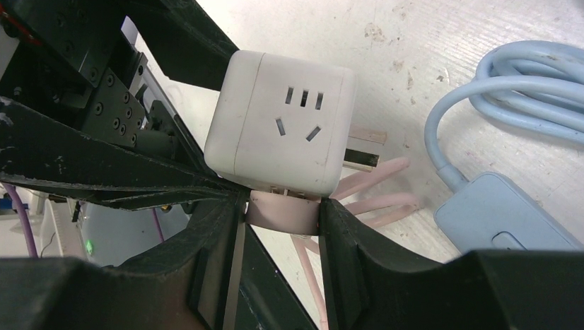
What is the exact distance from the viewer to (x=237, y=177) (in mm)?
130

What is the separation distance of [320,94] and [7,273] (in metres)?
0.112

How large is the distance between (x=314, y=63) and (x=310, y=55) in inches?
6.41

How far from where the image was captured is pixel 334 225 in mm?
106

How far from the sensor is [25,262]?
1.28 inches

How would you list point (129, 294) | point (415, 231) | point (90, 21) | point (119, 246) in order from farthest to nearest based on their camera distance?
point (119, 246)
point (415, 231)
point (90, 21)
point (129, 294)

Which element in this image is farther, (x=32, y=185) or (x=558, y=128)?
(x=558, y=128)

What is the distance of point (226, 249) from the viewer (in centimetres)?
10.0

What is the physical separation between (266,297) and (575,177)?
0.271 meters

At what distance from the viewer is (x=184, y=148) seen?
42.3 cm

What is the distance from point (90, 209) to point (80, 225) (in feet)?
0.381

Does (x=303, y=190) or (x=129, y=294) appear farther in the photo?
(x=303, y=190)

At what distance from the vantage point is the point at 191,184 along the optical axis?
0.139 meters

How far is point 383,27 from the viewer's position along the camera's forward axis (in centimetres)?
23.3

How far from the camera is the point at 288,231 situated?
13.1 centimetres

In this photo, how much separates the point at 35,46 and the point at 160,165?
59mm

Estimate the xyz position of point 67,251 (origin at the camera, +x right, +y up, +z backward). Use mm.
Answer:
(-683, -265, -912)

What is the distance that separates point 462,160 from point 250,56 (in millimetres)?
148

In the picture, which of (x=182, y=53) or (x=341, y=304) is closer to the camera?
(x=341, y=304)

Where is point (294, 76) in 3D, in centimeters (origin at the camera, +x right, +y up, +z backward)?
(0.1, 3.7, -12.9)

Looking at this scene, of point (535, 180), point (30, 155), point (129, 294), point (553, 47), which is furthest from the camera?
point (535, 180)

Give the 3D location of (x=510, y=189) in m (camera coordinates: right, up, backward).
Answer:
(0.112, -0.012, -0.157)

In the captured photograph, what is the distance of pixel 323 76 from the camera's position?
128mm
